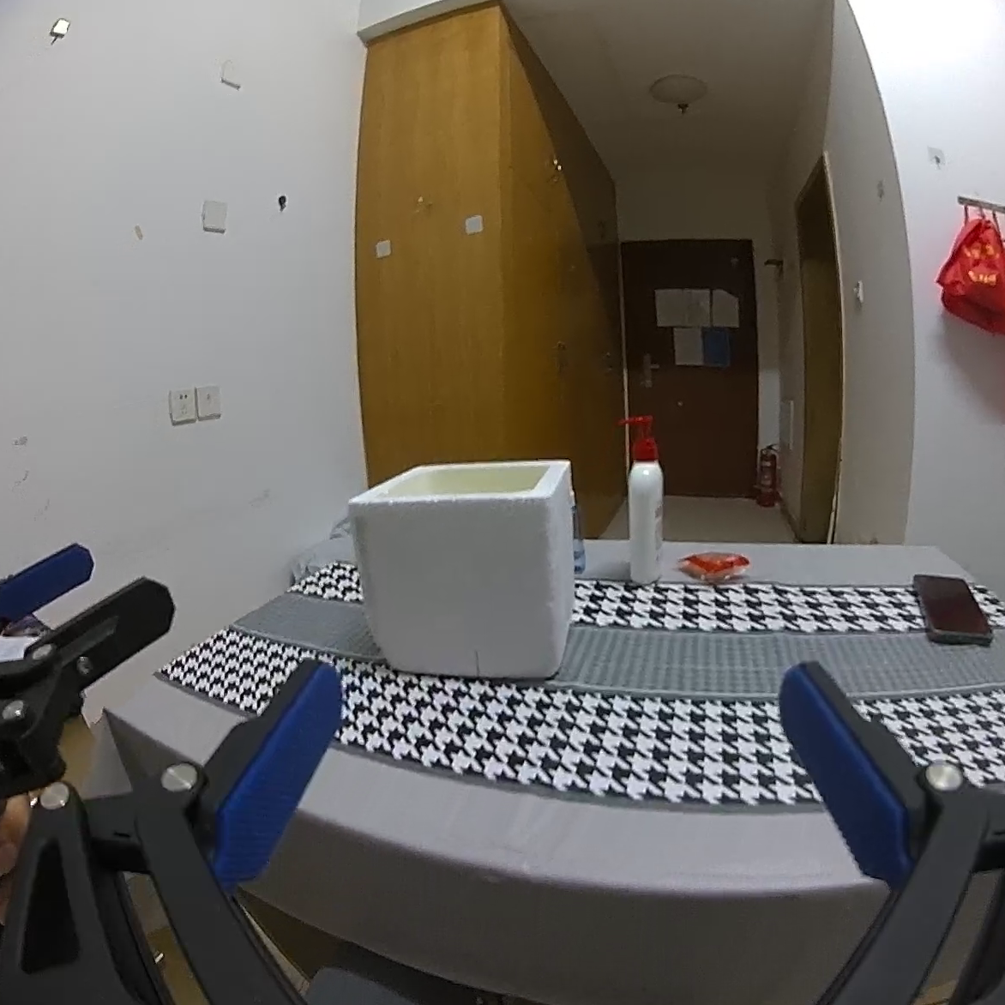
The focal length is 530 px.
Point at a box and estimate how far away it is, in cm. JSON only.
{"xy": [465, 550], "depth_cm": 41.7}
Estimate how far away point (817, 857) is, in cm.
22.5
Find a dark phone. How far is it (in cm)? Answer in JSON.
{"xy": [955, 620], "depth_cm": 43.6}
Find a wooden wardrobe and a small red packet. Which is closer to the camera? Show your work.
Wooden wardrobe: at (489, 249), depth ≈ 157.3 cm
Small red packet: at (708, 566), depth ≈ 63.5 cm
Depths: 63.5 < 157.3
Closer to the camera: small red packet
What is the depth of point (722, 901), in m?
0.215
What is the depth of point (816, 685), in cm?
9.6
